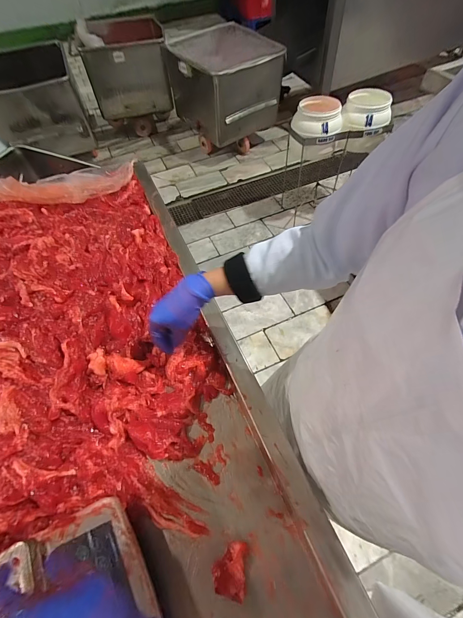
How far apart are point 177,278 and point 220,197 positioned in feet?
5.586

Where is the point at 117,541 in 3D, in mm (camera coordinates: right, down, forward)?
(-157, 320, 386)

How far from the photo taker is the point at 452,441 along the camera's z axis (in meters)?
0.138

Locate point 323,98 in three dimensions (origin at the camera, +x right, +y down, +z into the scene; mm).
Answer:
(471, -1078, 1437)

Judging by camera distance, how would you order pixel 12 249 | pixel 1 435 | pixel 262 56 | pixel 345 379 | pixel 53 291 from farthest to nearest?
pixel 262 56
pixel 12 249
pixel 53 291
pixel 1 435
pixel 345 379

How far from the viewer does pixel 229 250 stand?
6.066 ft

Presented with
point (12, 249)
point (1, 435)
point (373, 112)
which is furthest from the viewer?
point (373, 112)

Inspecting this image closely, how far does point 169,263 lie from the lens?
672 millimetres

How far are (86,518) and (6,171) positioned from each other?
5.413 ft

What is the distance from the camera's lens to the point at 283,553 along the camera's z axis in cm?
40.6

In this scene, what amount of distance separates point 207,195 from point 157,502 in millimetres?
2081

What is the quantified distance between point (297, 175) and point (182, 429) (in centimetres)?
216.9

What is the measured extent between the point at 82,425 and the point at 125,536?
18.7 cm

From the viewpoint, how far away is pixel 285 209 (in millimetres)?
2015

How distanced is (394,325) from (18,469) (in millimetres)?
563

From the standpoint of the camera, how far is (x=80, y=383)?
511mm

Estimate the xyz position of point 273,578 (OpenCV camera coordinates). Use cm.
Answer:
(5.9, 37.7, 39.2)

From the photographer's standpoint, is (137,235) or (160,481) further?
(137,235)

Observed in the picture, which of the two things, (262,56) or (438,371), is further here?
(262,56)

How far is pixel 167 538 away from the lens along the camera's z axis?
44.5cm

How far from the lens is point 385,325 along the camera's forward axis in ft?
0.649

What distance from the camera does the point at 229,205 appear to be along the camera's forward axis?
2.100 metres

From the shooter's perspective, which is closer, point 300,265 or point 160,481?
point 300,265
